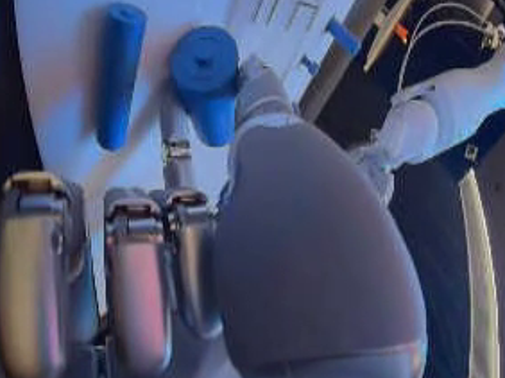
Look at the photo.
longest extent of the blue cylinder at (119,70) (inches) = 2
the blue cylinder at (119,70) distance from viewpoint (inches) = 3
